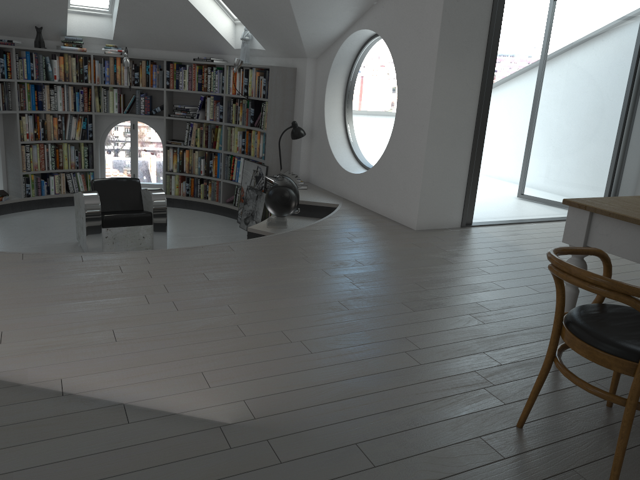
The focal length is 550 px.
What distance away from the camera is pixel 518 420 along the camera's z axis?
219 centimetres

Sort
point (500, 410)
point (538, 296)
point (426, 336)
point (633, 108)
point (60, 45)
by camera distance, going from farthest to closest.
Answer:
point (60, 45), point (633, 108), point (538, 296), point (426, 336), point (500, 410)

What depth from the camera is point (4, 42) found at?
664 cm

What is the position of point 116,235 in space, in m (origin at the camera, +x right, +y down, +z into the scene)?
(-2.10, 0.13, 5.71)

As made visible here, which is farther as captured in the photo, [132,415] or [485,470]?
[132,415]

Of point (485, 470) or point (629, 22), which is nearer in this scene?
point (485, 470)

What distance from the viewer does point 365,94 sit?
31.9m

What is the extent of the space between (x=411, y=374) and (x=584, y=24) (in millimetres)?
37722

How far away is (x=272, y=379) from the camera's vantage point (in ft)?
7.72

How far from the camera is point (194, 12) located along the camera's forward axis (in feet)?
22.6

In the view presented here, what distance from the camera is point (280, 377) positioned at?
2.37 meters

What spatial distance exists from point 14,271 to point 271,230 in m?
2.38

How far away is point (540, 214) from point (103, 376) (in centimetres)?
507

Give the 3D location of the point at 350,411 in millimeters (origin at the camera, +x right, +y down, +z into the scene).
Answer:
(121, 735, 2164)

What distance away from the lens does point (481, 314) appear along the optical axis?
127 inches

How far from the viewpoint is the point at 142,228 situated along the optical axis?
5.83 meters

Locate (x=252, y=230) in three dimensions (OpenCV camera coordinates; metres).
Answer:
(-0.65, 0.07, 5.28)

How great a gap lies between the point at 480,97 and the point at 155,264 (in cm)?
314

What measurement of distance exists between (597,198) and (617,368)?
1.08m

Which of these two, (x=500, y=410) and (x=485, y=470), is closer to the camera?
(x=485, y=470)

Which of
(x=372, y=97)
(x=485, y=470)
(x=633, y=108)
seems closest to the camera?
(x=485, y=470)

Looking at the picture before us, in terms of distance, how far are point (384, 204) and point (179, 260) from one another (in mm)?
2352

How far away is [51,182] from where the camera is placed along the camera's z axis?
24.3ft
